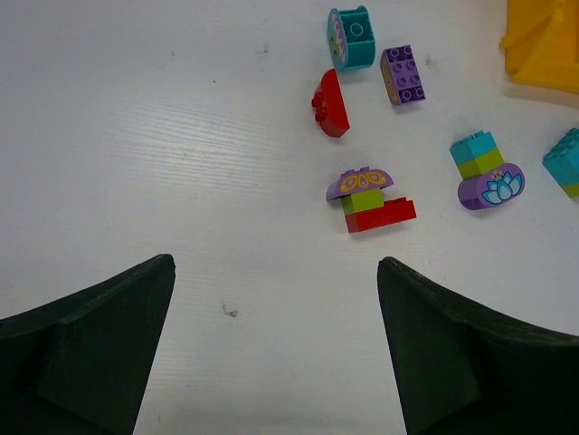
Could the fingertips reach the purple two-by-four brick at column 407, row 82 only by traveling more than 800 mm in a straight line?
=> no
The teal lego at column 350, row 36 or the lime brick at column 368, row 199: which is closer to the fingertips of the gripper?
=> the lime brick
